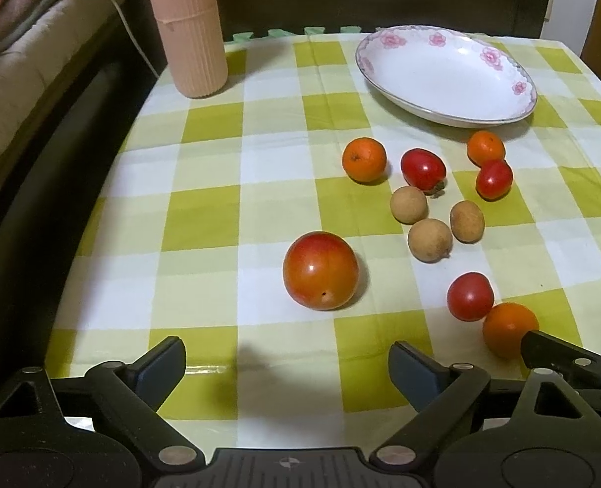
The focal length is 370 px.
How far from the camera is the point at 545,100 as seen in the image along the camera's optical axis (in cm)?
33.2

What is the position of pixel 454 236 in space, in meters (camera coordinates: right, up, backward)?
(0.108, 0.006, -0.245)

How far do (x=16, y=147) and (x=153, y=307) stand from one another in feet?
0.546

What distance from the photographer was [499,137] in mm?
299

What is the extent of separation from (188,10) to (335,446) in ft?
1.123

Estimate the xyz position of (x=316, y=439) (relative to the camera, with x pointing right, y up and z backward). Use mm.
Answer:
(9, -101, -173)

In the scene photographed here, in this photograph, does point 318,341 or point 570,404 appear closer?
point 570,404

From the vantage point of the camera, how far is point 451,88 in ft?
1.092

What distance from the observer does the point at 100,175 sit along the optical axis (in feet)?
0.959

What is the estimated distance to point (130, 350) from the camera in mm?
203

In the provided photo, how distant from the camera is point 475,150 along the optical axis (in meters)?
0.272

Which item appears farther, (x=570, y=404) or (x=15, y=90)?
(x=15, y=90)

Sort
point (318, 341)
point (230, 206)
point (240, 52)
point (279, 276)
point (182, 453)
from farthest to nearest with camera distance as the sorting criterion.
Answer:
1. point (240, 52)
2. point (230, 206)
3. point (279, 276)
4. point (318, 341)
5. point (182, 453)

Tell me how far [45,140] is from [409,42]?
1.246 ft

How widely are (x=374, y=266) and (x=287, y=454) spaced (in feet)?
0.599

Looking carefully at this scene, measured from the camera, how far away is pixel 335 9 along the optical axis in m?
0.406

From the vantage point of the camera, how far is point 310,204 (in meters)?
0.265

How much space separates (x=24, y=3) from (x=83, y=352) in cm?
29.7

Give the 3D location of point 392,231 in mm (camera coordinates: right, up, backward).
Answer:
(63, 9, -249)

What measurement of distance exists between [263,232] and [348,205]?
63 mm

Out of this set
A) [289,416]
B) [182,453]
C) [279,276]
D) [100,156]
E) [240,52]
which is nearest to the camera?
[182,453]

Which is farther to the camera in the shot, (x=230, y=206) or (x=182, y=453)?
(x=230, y=206)

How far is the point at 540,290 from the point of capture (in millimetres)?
216
